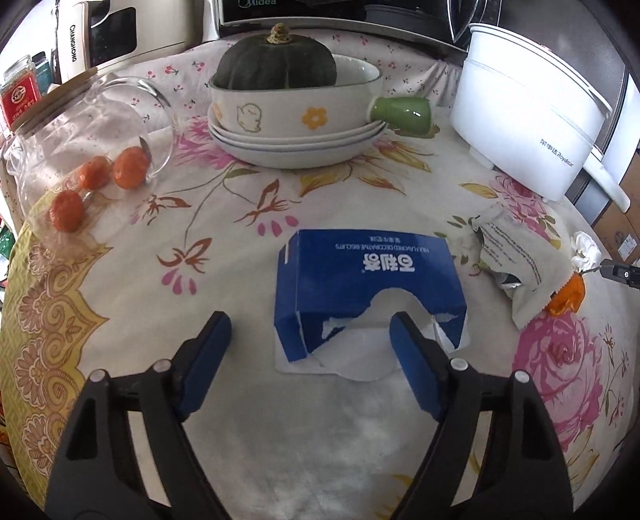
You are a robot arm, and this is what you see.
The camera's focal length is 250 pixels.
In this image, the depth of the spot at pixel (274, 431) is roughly 8.8 cm.
